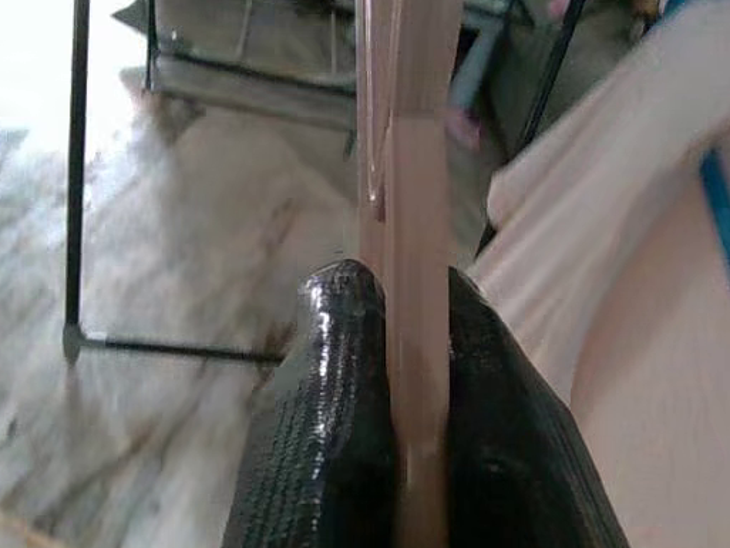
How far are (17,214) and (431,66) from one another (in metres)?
1.03

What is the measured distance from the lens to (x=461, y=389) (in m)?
0.06

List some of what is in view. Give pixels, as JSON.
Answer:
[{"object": "pink hanger", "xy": [403, 120]}]

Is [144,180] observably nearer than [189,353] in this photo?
No

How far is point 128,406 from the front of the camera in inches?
30.95

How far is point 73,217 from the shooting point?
0.69 m

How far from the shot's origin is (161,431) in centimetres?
77.9

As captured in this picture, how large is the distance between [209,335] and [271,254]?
0.670 feet

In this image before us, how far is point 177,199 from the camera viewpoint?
3.415 ft

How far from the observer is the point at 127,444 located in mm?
756

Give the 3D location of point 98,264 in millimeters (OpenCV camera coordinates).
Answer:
(-425, -16, 907)

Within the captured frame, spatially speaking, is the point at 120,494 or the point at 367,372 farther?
the point at 120,494

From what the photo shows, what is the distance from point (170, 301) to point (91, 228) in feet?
0.63

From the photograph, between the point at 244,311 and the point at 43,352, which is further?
the point at 244,311

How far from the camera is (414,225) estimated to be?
0.07m

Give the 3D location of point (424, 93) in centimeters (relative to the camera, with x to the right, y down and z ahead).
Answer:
(0.7, -2.1, 6.9)

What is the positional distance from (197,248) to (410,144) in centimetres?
96.5

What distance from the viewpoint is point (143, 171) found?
1061mm
